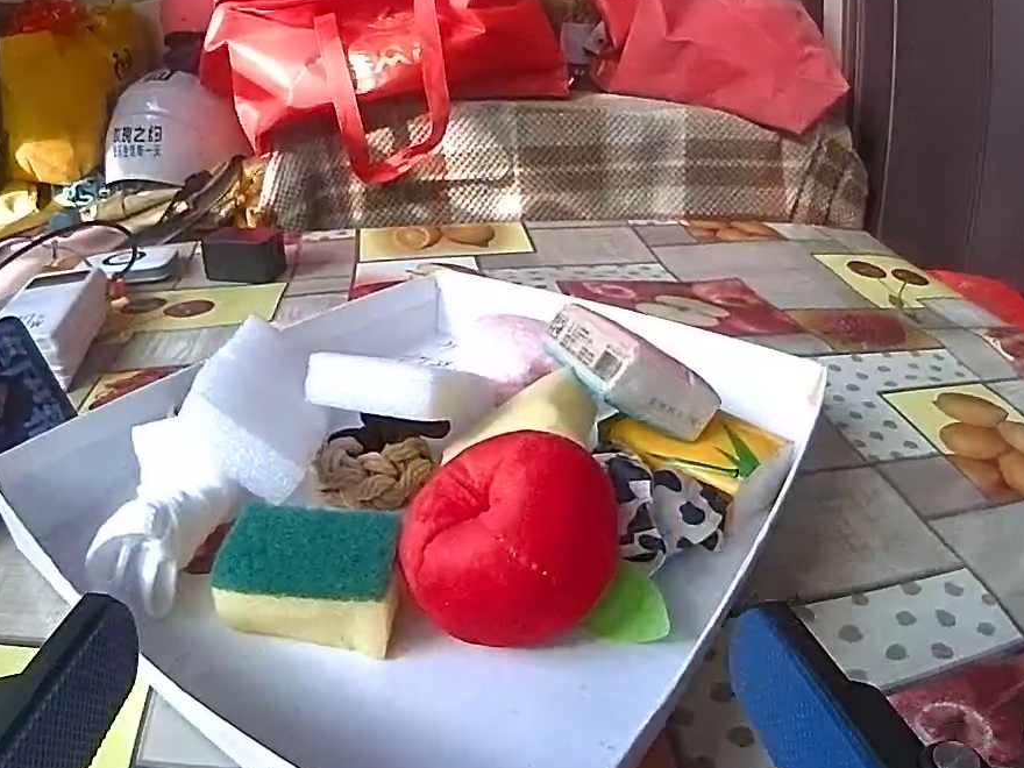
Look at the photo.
1. If the red plush apple at pixel (511, 542) drifted to the left in the image, would it gain clearance from the green-and-yellow sponge at pixel (306, 580)?
no
2. If the camera pans left, will the green-and-yellow sponge at pixel (306, 580) drift toward the middle of the frame?
yes
3. If the gripper ignored the item closer to the image's top edge, which of the tissue pack at pixel (630, 379) or the green-and-yellow sponge at pixel (306, 580) would it pick?
the green-and-yellow sponge
4. Compared with the tissue pack at pixel (630, 379), does the green-and-yellow sponge at pixel (306, 580) have more room between it and the photo's top edge?
yes
